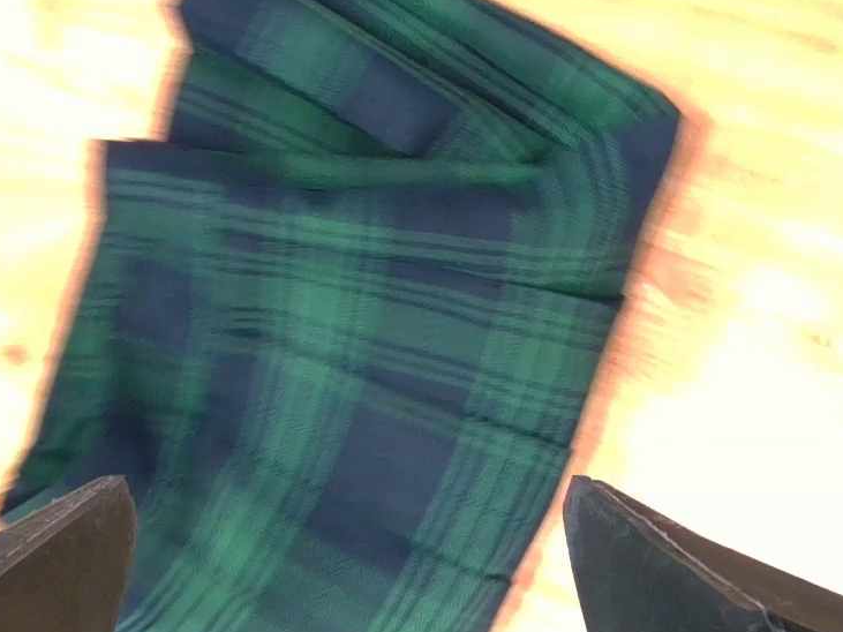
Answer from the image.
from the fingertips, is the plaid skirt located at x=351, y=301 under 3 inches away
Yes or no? no
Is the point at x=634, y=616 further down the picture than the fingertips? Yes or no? yes
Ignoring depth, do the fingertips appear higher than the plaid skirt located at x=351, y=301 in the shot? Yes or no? no
